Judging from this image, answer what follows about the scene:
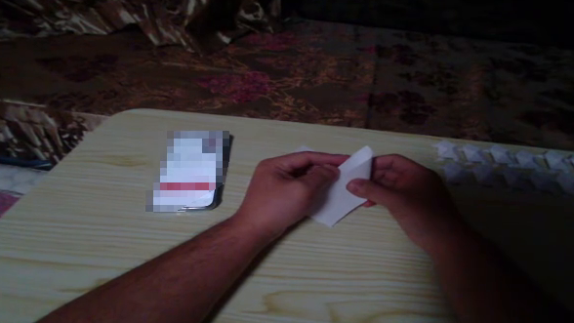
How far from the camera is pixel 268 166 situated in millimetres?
295

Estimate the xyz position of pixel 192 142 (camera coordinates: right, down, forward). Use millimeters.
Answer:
(-129, -35, 430)

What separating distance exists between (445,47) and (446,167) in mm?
1051

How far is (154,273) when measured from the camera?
0.802 feet

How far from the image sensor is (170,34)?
3.415 feet

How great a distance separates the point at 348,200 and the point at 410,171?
77mm

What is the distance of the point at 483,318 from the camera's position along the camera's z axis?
25.8cm

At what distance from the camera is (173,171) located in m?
0.42

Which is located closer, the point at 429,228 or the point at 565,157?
the point at 429,228

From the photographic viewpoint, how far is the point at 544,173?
42.2 centimetres

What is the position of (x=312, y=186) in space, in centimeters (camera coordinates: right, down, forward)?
(2.3, 3.0, 27.7)

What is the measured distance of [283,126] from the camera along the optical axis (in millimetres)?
476

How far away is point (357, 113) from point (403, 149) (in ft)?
1.31

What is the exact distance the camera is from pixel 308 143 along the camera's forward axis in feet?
1.50

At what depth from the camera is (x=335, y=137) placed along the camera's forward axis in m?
0.47

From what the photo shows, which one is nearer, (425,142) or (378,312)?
(378,312)

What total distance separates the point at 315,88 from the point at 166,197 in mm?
681

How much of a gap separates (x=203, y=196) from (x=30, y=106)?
730mm

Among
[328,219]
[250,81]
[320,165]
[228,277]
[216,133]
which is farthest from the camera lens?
[250,81]

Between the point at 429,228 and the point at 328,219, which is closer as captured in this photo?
the point at 429,228

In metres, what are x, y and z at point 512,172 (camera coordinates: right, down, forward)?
(0.319, 0.021, 0.420)

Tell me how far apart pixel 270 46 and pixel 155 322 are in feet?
3.71

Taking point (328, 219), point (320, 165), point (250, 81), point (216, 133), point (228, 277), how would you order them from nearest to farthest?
1. point (228, 277)
2. point (320, 165)
3. point (328, 219)
4. point (216, 133)
5. point (250, 81)
